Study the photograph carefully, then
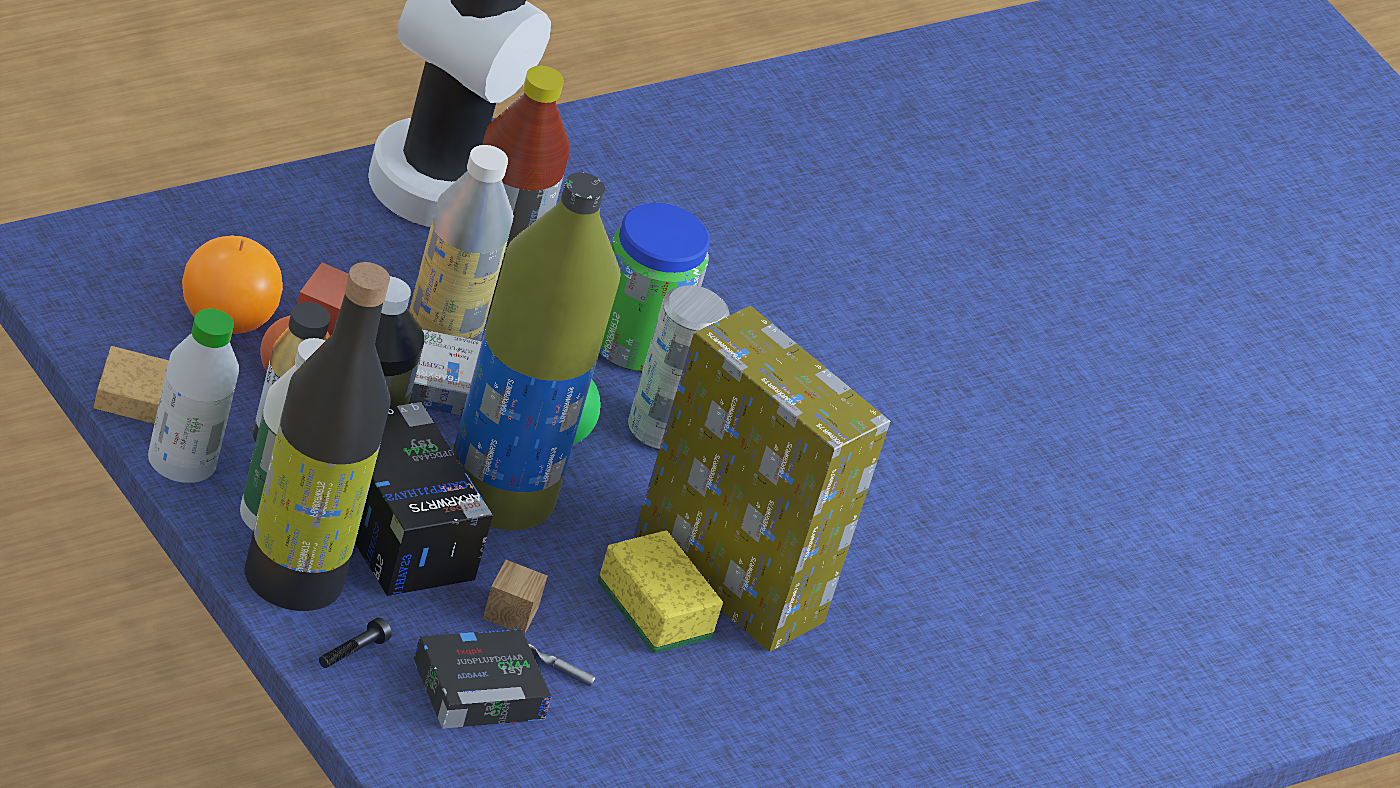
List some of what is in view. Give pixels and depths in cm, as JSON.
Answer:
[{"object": "box", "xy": [482, 678], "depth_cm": 459.1}, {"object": "bolt", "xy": [372, 634], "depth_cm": 461.8}]

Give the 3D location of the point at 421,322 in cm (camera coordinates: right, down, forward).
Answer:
(-22.0, -5.7, 489.1)

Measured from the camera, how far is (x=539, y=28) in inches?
194.31

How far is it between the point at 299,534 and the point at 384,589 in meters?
0.11

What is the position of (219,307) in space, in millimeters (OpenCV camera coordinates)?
(-374, -67, 4815)

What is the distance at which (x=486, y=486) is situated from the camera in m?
4.74

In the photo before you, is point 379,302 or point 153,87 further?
point 153,87

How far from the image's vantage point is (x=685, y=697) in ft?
15.30

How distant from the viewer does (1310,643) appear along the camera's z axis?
15.993 feet

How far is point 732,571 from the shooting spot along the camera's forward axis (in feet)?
15.48

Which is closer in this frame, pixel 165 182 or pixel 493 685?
pixel 493 685

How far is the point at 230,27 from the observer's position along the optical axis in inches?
241.83

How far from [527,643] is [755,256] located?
22.44 inches

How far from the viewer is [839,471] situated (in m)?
4.62

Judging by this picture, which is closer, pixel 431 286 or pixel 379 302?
pixel 379 302

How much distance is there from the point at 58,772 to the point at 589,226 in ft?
3.15

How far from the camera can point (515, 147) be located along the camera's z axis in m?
4.86

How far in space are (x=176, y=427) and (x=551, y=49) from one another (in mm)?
1612
